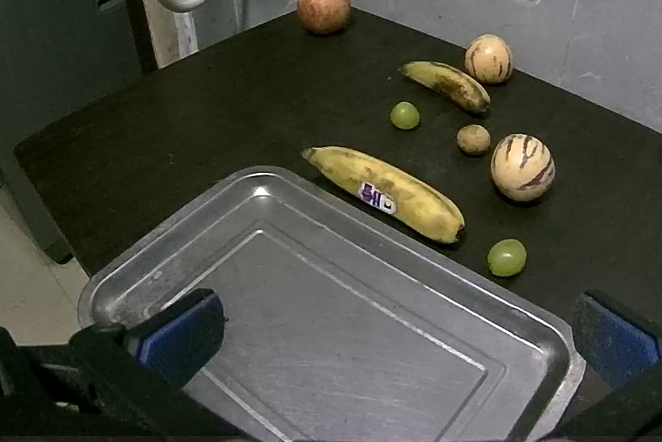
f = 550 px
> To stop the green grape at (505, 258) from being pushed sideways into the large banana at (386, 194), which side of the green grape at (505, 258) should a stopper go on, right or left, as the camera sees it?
left
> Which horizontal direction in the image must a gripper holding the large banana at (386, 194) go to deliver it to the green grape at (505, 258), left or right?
right
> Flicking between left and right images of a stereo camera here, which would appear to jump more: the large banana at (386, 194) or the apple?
the large banana
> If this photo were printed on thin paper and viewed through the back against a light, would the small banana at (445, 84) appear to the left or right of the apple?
left
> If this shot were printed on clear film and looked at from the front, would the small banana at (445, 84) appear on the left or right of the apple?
right
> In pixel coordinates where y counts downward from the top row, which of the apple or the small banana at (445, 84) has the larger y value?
the small banana
